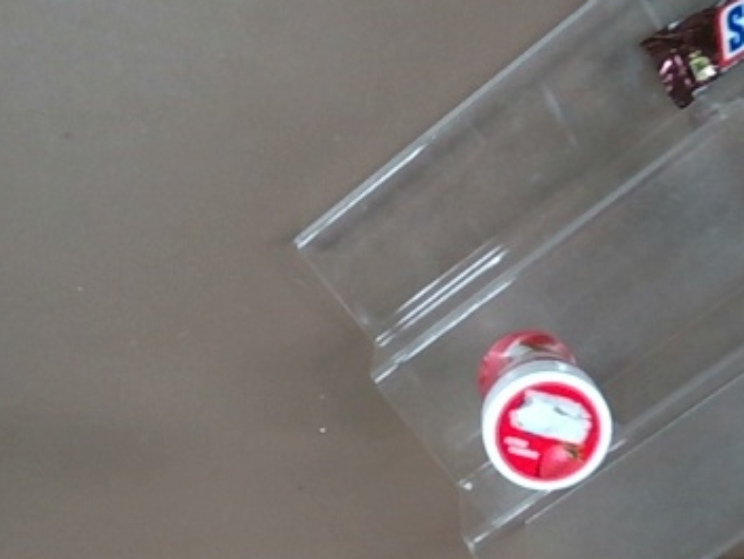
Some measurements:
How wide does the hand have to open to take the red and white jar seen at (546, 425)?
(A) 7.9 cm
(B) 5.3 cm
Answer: (B) 5.3 cm
